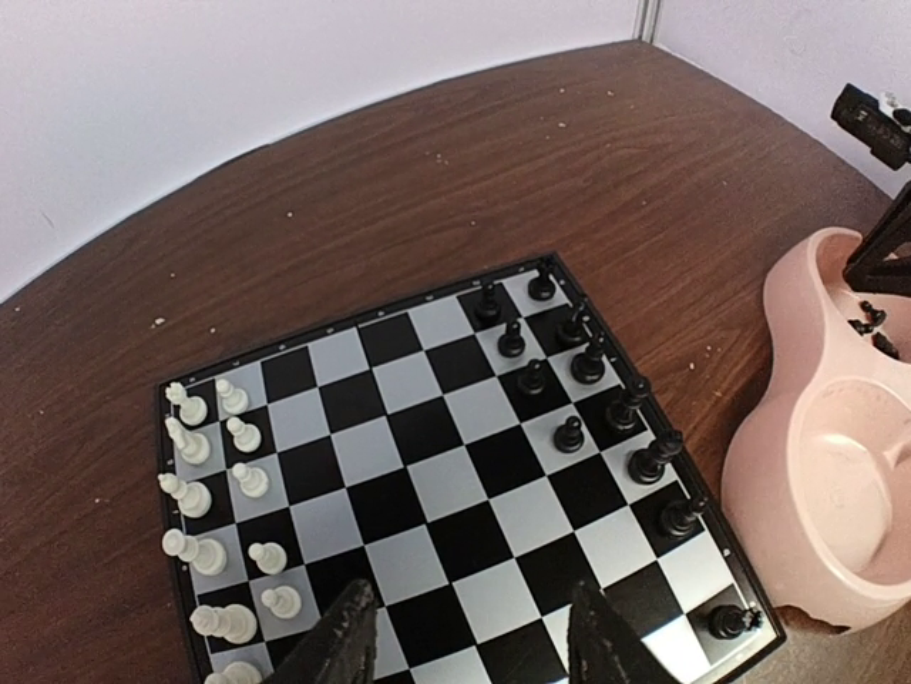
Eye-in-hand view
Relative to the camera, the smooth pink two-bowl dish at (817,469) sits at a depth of 233 millimeters.
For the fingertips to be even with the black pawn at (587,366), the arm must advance 171 millimeters.
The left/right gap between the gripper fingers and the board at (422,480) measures 26 millimeters to the left.
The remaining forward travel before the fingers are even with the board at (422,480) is 124 millimeters.
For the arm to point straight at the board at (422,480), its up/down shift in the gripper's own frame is 66 millimeters down.
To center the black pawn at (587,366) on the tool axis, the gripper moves 62 millimeters to the right and 25 millimeters down.
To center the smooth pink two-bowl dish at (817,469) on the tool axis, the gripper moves 210 millimeters to the right and 72 millimeters down.
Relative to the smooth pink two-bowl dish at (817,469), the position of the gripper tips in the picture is lower.
